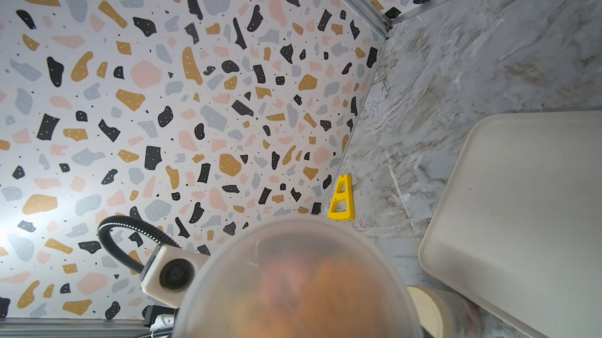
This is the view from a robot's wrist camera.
Prompt: need to line the fingers up with the beige lid at (433,316), which way, left or right? Reply in plain English.
Response: That's right.

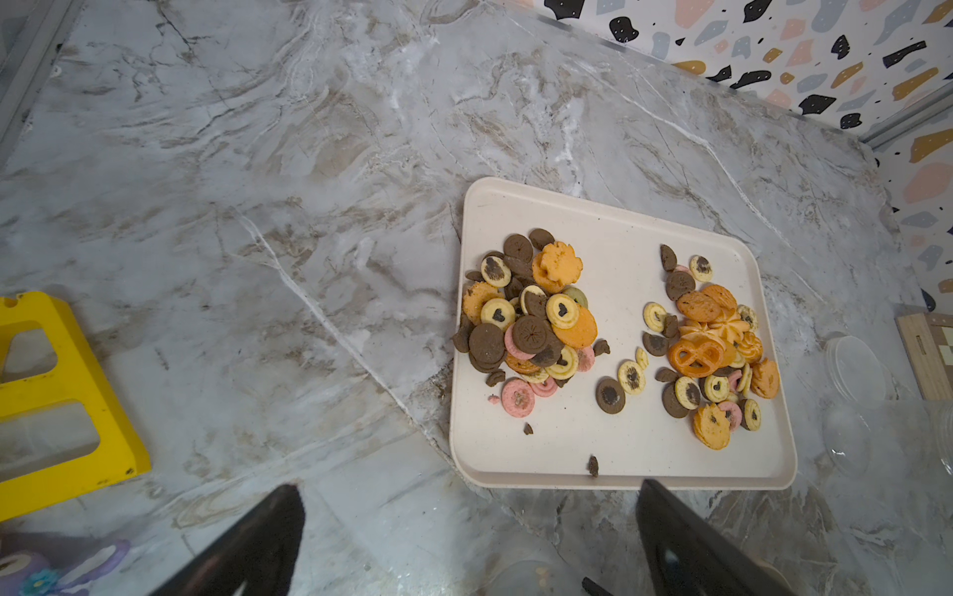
Prompt: need to line the fingers up with the tray at (619,455), which way, left or right? Reply in plain English.
Response: That's right.

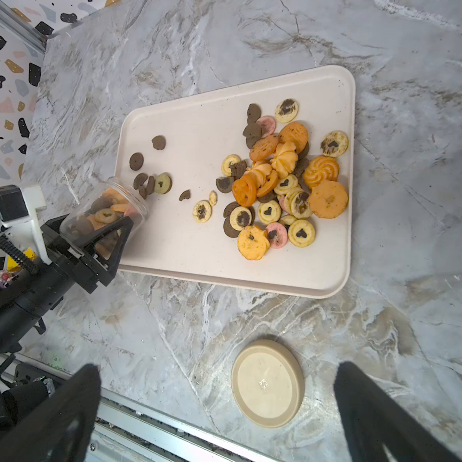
Prompt: need to line the fingers up with the round beige lid at (267,384), which way, left or right? Reply in plain English.
Response: That's right.

